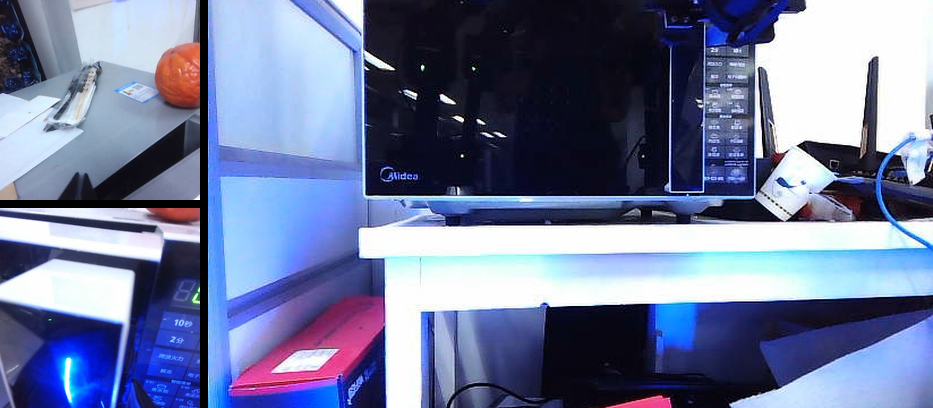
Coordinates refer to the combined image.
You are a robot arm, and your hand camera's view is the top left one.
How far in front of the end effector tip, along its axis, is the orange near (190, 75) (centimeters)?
12.2 centimeters
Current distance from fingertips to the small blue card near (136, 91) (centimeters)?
21.6 centimeters
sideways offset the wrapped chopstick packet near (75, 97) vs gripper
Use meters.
0.029 meters to the left
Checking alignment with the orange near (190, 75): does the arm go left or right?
Right
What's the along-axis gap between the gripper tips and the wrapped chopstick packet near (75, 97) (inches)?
7.3 inches
